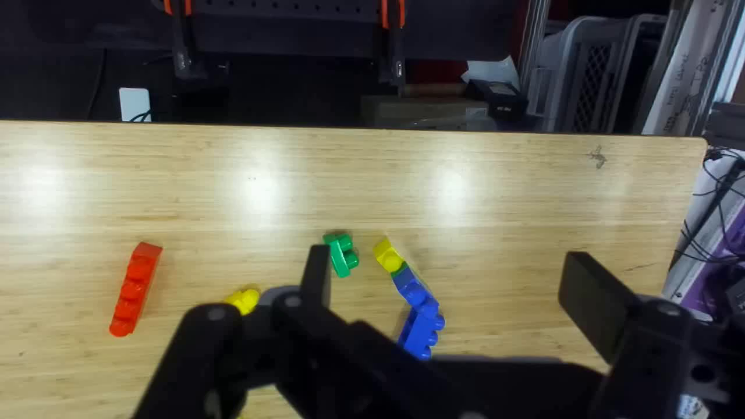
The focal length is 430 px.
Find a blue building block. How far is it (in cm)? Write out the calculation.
Location: (417, 338)
Endpoints: (404, 324), (437, 337)
Size in the image = sqrt((437 - 404)**2 + (337 - 324)**2) = 35 px
Real size ~ 6.0 cm
Distance from the camera = focal length * real size / size in the image = 430 * 6.0 / 35 = 73.7 cm
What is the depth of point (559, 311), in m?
0.792
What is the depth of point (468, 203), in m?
0.685
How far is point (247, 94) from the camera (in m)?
1.480
